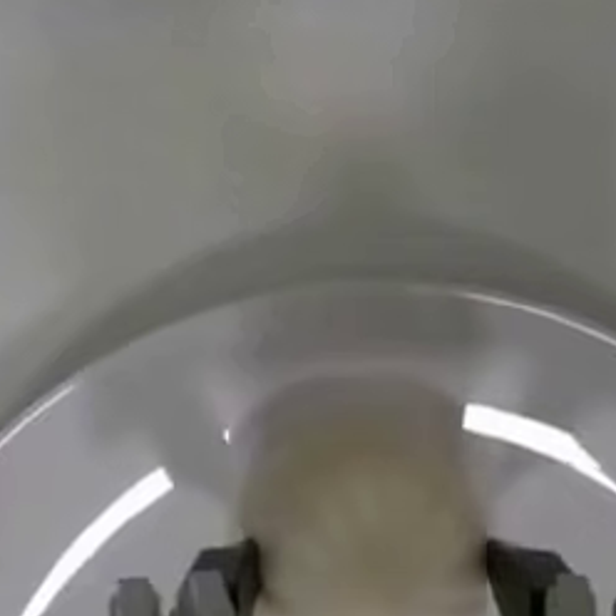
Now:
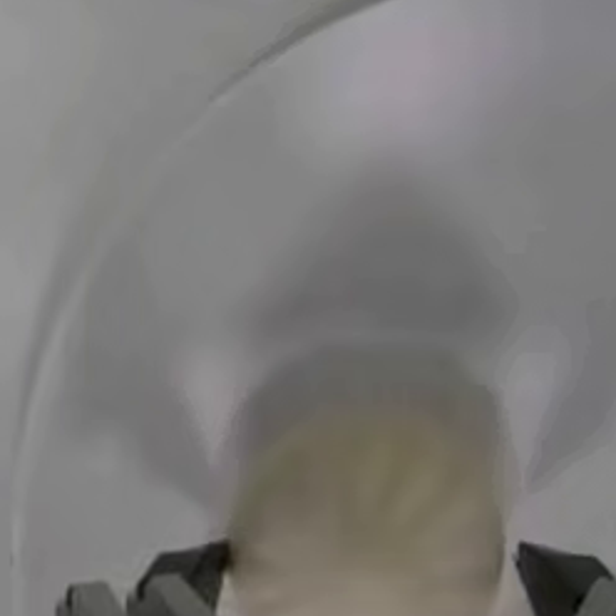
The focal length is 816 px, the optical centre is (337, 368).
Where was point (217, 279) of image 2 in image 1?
[20, 592]
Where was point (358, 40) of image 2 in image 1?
[147, 363]
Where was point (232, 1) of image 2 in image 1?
[35, 292]
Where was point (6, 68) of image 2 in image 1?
out of view
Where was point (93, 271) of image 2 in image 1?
out of view
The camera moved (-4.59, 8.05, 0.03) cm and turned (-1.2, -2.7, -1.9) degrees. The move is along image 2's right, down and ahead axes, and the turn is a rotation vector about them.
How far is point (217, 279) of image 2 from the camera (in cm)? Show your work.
Same point in image 1: (20, 592)
Lens distortion: small
Without the rotation = (20, 592) rotated by (1.2, 2.7, 1.9) degrees = (58, 560)
Disparity in y = 560 - 279 = 281 px
Pixels from centre = 560 - 368 = 192 px
Depth = (focal length * move down - pixels from centre * move ahead) / disparity = (816 * 8.05 - 192 * 0.03) / 281 = (6568.8 - 5.76) / 281 = 6563.04 / 281 = 23.4 cm
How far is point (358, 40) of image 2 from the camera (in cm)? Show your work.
Same point in image 1: (147, 363)
Lens distortion: small
Without the rotation = (147, 363) rotated by (1.2, 2.7, 1.9) degrees = (188, 340)
Disparity in y = 340 - 40 = 300 px
Pixels from centre = 340 - 368 = -28 px
Depth = (focal length * move down - pixels from centre * move ahead) / disparity = (816 * 8.05 - (-28) * 0.03) / 300 = (6568.8 - (-0.84)) / 300 = 6569.64 / 300 = 21.9 cm
